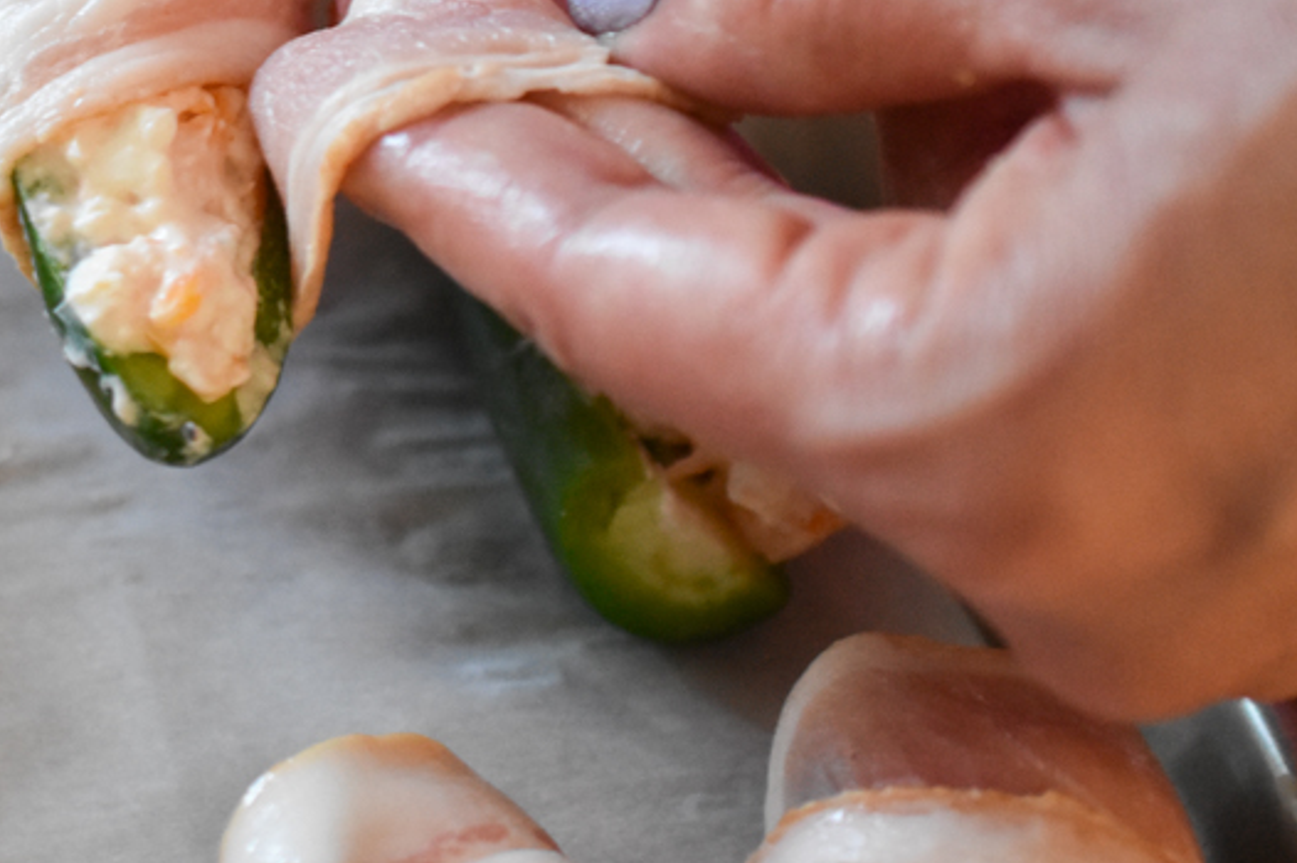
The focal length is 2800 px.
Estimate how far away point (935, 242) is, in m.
0.187
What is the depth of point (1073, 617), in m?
0.191
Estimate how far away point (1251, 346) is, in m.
0.183
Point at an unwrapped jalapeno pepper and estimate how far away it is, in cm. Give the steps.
Location: (617, 499)
Edge pixels: (457, 294), (736, 632)
Span in the image = √((736 − 457)² + (632 − 294)²) = 438 px
Actual span ≈ 3.9 cm
Distance from the camera = focal length × actual span / span in the image = 2800 × 3.9 / 438 = 24.9 cm
